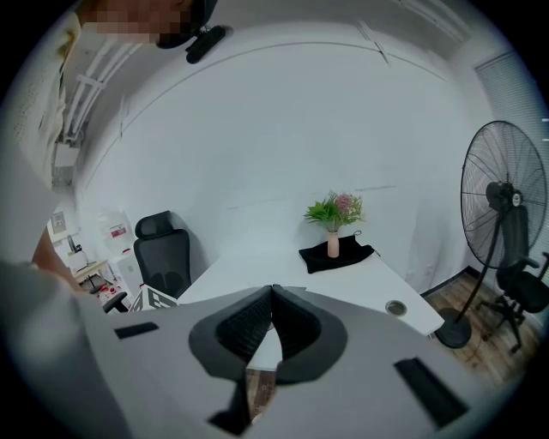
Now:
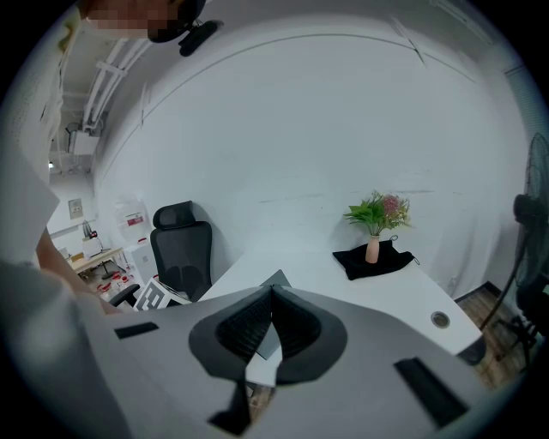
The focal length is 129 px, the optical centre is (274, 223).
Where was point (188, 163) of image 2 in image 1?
[164, 175]
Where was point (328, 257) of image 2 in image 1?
[294, 255]
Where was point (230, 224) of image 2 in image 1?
[205, 230]
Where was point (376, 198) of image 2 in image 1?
[332, 198]
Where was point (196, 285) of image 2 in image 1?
[178, 289]
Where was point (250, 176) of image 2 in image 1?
[220, 185]
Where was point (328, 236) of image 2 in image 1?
[292, 235]
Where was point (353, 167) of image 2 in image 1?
[311, 171]
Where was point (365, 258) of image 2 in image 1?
[327, 253]
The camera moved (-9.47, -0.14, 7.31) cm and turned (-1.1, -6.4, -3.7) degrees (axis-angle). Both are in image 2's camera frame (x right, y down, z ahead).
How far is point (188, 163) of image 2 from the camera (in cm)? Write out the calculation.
In image 1: (164, 175)
Lens distortion: too large to triangulate
Depth by eye ≈ 72.0 cm
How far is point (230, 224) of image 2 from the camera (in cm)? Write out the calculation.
In image 1: (205, 230)
Lens distortion: small
Without the rotation = (205, 230) rotated by (1.1, 6.4, 3.7) degrees = (222, 223)
Shift in x = 222 − 230 = -8 px, too small to triangulate
Depth by eye ≈ 75.3 cm
